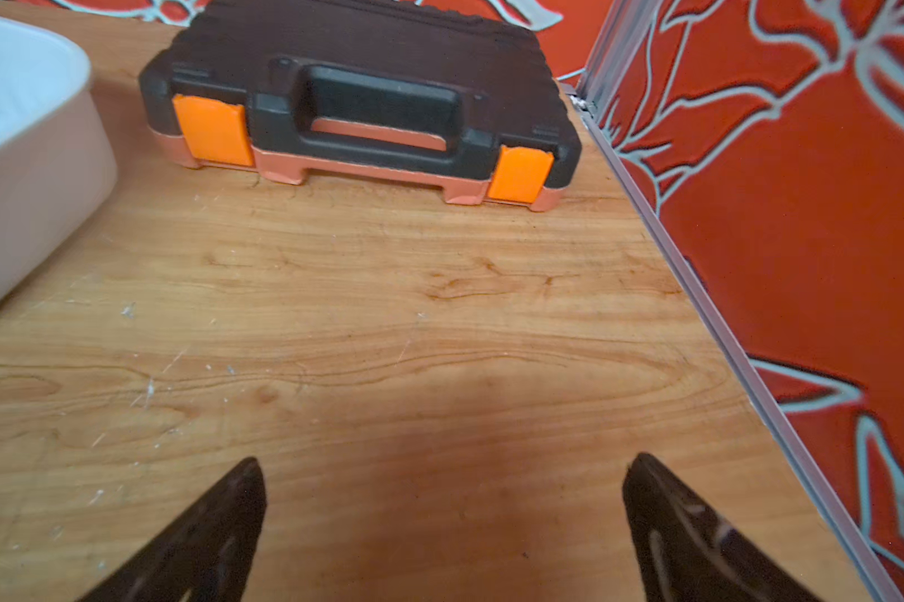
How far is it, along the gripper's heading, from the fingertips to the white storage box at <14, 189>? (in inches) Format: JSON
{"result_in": 3.4}
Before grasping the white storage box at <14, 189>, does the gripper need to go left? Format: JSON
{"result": true}
